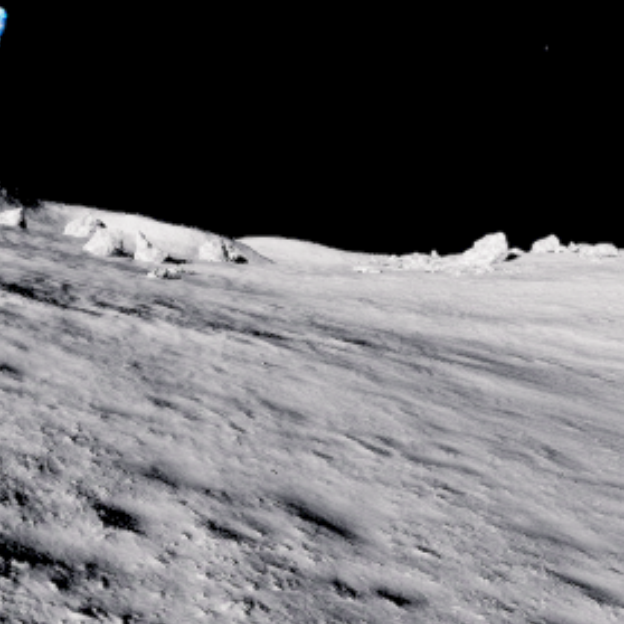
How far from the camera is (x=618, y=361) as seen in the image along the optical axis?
27.5 meters

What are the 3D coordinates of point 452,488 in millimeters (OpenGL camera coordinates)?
(1619, -2057, -8712)

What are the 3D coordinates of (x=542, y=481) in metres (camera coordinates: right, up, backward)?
(2.97, -2.20, -9.78)

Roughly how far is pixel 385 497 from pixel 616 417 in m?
9.85

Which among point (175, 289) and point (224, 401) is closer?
point (224, 401)

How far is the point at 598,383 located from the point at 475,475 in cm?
1294

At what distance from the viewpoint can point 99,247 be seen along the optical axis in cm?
5288

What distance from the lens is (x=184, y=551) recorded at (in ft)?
18.3

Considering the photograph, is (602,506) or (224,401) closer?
(602,506)

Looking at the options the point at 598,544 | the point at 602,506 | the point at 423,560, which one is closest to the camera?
the point at 423,560

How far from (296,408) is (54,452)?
477cm

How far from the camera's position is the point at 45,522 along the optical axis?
555 centimetres

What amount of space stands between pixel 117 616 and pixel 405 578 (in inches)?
96.9

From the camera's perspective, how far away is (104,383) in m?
10.4

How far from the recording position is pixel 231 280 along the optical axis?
149 ft

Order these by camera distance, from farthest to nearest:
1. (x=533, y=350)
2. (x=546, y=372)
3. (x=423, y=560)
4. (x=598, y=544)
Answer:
(x=533, y=350) > (x=546, y=372) > (x=598, y=544) > (x=423, y=560)

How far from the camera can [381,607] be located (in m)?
5.39

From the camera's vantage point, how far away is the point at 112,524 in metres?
5.78

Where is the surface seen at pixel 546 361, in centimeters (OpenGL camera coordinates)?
(779, -159, -2483)

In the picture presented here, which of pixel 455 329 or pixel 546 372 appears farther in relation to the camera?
pixel 455 329

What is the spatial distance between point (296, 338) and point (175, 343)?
530 centimetres

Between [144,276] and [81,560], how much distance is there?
114 feet

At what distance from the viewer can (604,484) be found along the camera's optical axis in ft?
33.6
